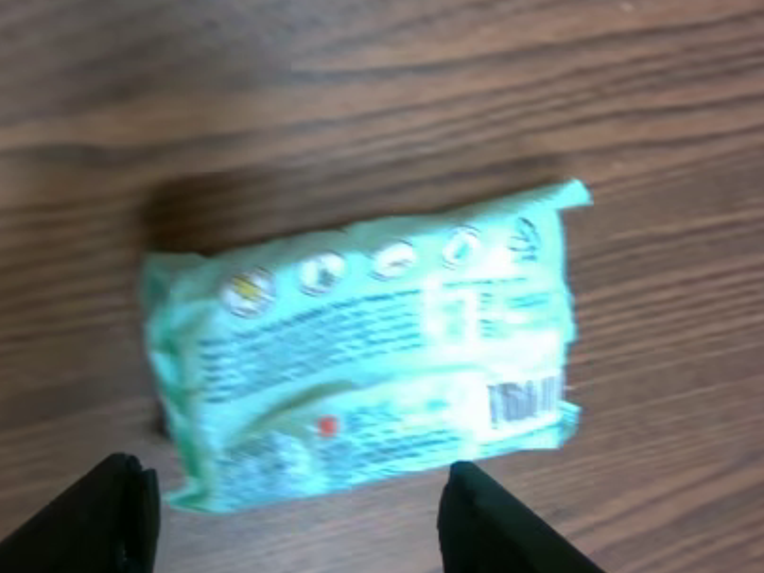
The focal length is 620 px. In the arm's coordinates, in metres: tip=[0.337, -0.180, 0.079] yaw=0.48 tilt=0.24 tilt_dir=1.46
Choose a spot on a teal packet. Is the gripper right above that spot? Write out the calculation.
Teal packet: pixel (360, 343)
Spot straight below the gripper: (257, 349)
Error right in the picture ~ 0.026 m
Error up in the picture ~ -0.001 m
Picture right, in the arm's axes = (cos(yaw), sin(yaw)) = (cos(0.48), sin(0.48)) = (0.887, 0.462)
Picture up, in the arm's axes = (-sin(yaw), cos(yaw)) = (-0.462, 0.887)
Move = error right * picture right + error up * picture up = 0.026 * (0.887, 0.462) + (-0.001) * (-0.462, 0.887) = (0.024, 0.011) m
New position = tip + move = (0.337, -0.180) + (0.024, 0.011) = (0.361, -0.169) m
Length of the move = sqrt(0.024**2 + 0.011**2) = 0.026 m
Lined up (within 0.02 m)? 0.026 >= 0.02, so no
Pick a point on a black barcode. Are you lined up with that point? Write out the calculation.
Black barcode: pixel (524, 401)
Spot straight below the gripper: (257, 349)
Error right in the picture ~ 0.075 m
Error up in the picture ~ -0.021 m
Picture right, in the arm's axes = (cos(yaw), sin(yaw)) = (cos(0.48), sin(0.48)) = (0.887, 0.462)
Picture up, in the arm's axes = (-sin(yaw), cos(yaw)) = (-0.462, 0.887)
Move = error right * picture right + error up * picture up = 0.075 * (0.887, 0.462) + (-0.021) * (-0.462, 0.887) = (0.076, 0.016) m
New position = tip + move = (0.337, -0.180) + (0.076, 0.016) = (0.413, -0.164) m
Length of the move = sqrt(0.076**2 + 0.016**2) = 0.078 m
Lined up (within 0.02 m)? 0.078 >= 0.02, so no
